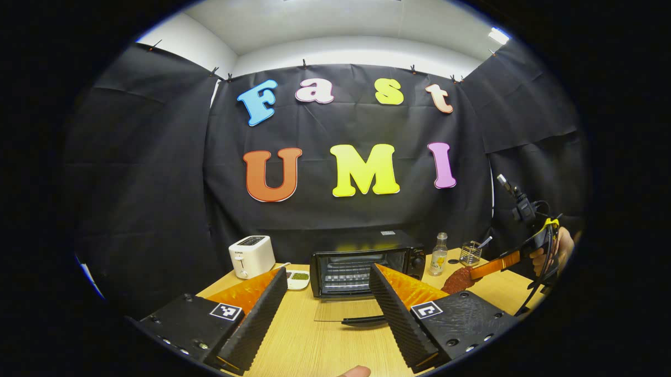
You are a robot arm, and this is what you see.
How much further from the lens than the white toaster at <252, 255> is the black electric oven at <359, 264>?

It's 86 millimetres deeper.

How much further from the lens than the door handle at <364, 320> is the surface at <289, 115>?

It's 577 millimetres deeper.

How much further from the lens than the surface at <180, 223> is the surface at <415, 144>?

It's 317 millimetres deeper.

